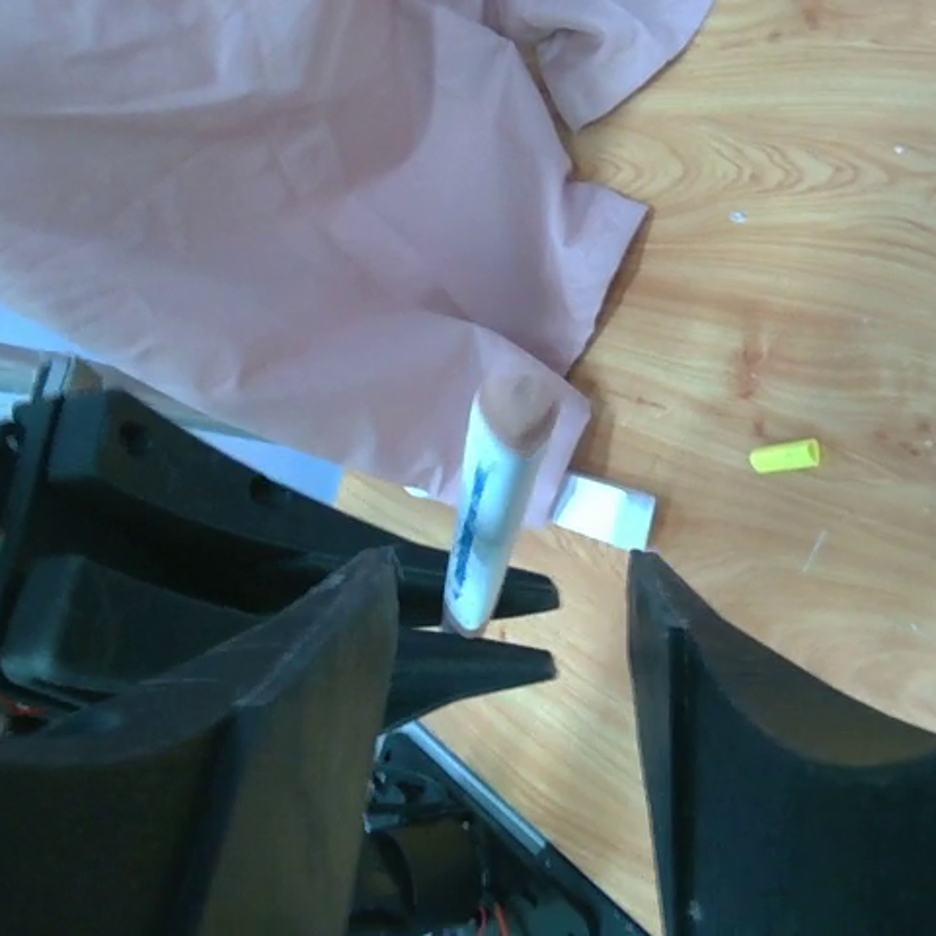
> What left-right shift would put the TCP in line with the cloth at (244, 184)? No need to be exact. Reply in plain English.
The lateral offset of the cloth at (244, 184) from the gripper fingertips is 15 centimetres left.
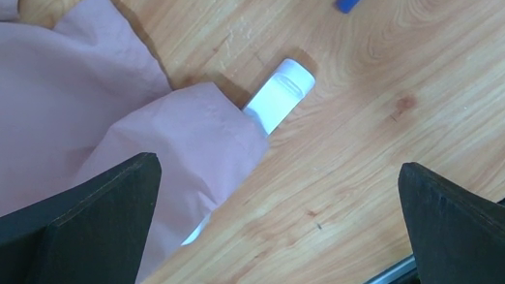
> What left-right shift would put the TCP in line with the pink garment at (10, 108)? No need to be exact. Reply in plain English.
The lateral offset of the pink garment at (10, 108) from the gripper fingertips is 23 centimetres left.
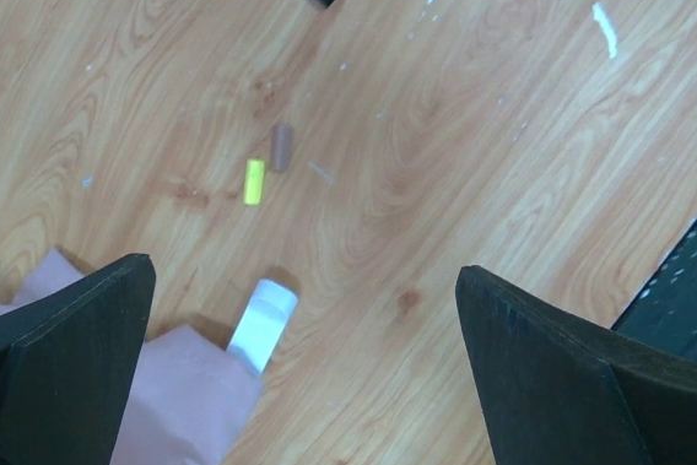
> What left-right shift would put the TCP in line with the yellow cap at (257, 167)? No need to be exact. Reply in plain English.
The lateral offset of the yellow cap at (257, 167) from the gripper fingertips is 3 centimetres left.
